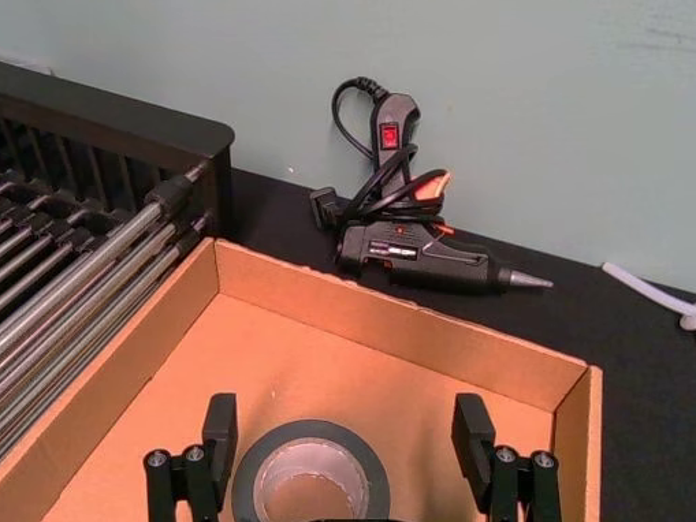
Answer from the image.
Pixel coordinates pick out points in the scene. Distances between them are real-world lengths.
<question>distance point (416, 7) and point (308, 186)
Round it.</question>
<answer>0.15 m.</answer>
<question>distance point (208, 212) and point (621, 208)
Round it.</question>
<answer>0.24 m.</answer>
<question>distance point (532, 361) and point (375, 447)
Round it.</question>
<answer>0.08 m.</answer>
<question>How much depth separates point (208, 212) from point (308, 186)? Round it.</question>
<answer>0.11 m.</answer>
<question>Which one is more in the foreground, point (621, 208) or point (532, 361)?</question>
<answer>Point (532, 361).</answer>
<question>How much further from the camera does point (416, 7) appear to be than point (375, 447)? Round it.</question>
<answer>0.04 m.</answer>
